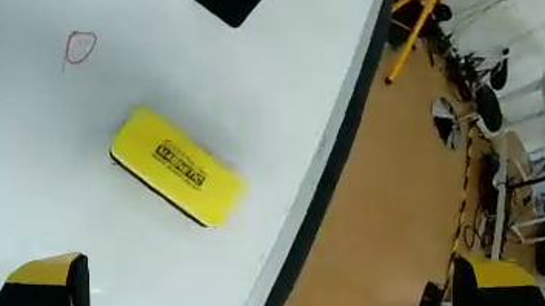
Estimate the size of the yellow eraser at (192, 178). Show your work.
Actual size ≈ 11.0 cm
Endpoints: (124, 127), (233, 210)
Apparent size = √((233 − 124)² + (210 − 127)²) = 137 px
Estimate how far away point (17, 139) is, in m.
0.207
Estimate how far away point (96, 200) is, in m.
0.228
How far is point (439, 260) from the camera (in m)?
1.544
